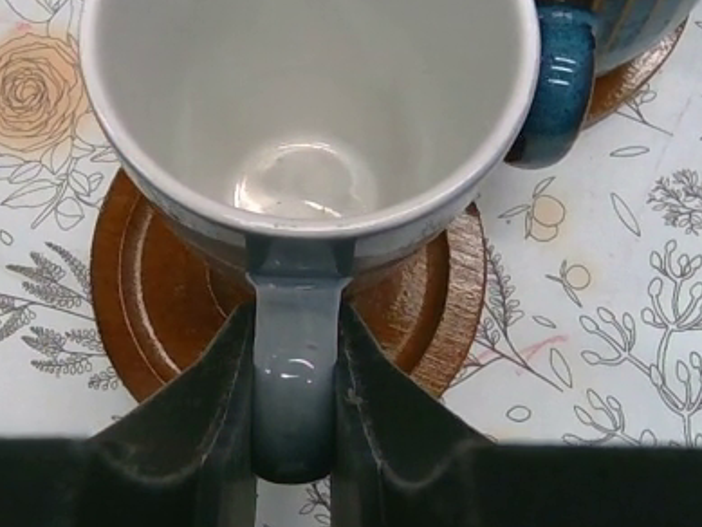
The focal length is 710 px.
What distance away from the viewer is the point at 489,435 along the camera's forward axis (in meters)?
0.197

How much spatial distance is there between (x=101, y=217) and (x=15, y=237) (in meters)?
0.035

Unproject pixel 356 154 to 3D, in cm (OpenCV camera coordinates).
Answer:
(0.1, -2.3, 15.0)

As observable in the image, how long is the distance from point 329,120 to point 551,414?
10.4 cm

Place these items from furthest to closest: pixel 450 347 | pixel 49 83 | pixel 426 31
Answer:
pixel 49 83 → pixel 450 347 → pixel 426 31

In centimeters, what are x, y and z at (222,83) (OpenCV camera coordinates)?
(-2.5, -3.5, 13.4)

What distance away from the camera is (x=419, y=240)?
106 mm

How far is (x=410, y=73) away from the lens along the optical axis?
0.428 feet

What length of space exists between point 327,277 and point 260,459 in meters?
0.029

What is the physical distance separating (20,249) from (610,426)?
0.575 feet

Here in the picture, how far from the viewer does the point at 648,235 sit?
0.667 ft

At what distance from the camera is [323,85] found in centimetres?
14.2

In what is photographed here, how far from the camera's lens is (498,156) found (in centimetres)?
9.8

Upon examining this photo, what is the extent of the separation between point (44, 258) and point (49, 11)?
8.0 cm

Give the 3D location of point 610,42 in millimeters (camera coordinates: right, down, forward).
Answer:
(56, -48, 155)

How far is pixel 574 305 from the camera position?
20.1 cm

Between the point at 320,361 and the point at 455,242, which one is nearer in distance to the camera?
the point at 320,361

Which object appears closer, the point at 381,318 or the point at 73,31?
the point at 381,318

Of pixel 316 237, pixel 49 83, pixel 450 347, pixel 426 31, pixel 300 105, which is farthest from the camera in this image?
pixel 49 83

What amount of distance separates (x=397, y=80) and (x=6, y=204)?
0.137 m

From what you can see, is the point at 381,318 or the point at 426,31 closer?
the point at 426,31

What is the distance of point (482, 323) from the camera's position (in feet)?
0.657

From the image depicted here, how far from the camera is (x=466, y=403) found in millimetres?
198
